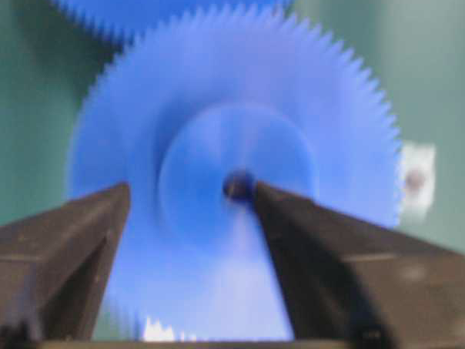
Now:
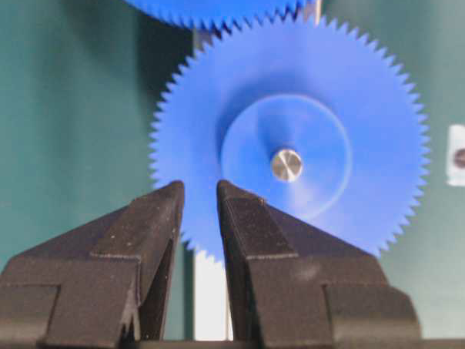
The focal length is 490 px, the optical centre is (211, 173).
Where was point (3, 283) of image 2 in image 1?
on the gripper
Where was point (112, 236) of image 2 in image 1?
on the gripper
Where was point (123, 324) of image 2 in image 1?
on the gripper
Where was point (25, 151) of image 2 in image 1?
out of view
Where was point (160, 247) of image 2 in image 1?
[83, 250]
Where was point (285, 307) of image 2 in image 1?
on the gripper
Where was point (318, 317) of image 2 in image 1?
on the gripper
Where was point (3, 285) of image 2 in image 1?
on the gripper
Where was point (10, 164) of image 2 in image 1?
out of view
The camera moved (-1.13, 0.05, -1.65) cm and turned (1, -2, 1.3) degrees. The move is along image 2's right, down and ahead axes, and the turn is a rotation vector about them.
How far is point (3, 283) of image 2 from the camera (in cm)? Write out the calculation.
In image 1: it moves with the camera, so can't triangulate
Depth by eye ≈ 8.3 cm
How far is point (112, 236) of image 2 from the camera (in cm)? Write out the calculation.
In image 1: it moves with the camera, so can't triangulate
Depth by eye ≈ 10.6 cm
